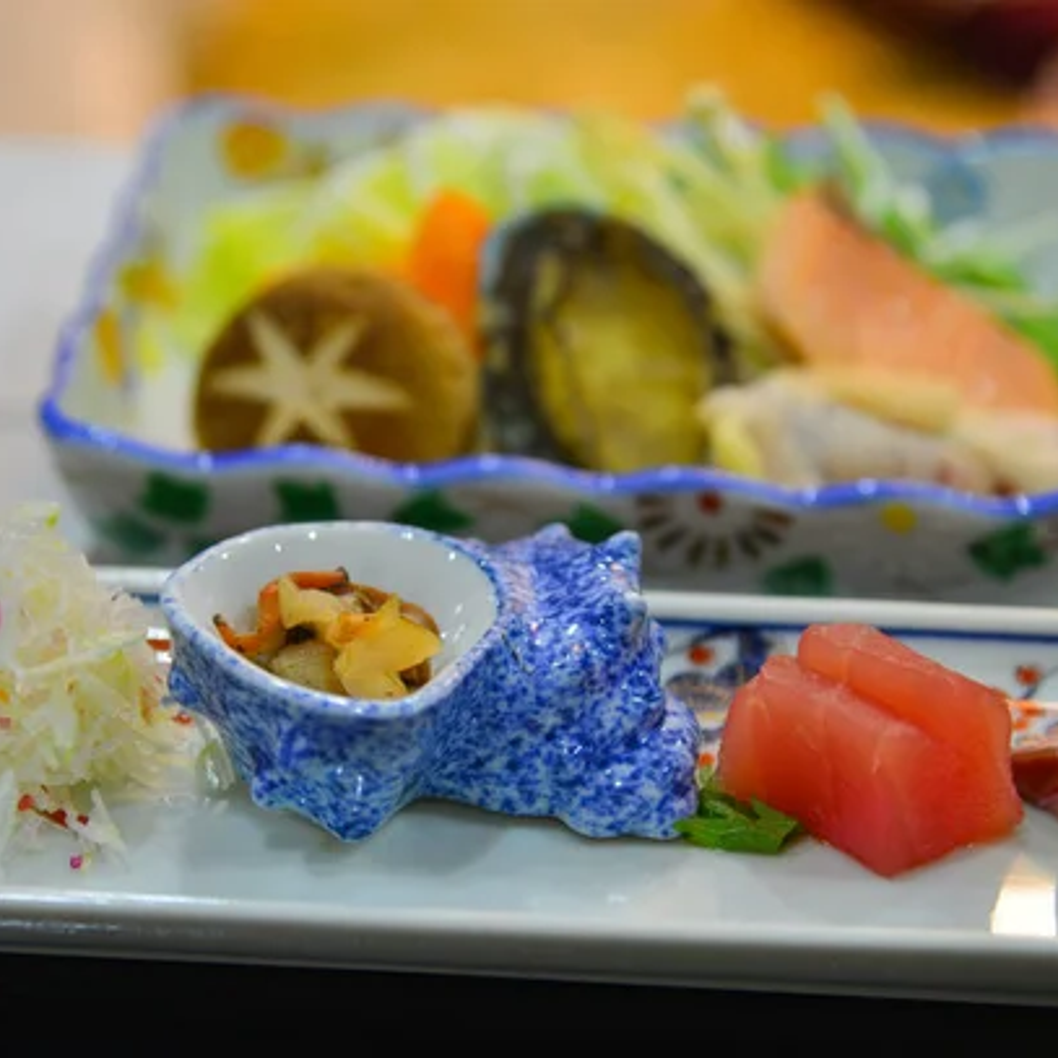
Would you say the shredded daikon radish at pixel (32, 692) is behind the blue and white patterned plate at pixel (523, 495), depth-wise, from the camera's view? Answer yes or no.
No
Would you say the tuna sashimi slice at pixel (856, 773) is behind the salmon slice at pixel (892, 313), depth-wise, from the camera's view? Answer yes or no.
No
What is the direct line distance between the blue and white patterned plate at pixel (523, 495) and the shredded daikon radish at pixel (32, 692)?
About 10.8 cm
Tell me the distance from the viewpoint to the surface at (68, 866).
About 44.5 cm
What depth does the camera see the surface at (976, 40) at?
About 83.3 cm
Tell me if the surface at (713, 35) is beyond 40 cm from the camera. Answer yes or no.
Yes
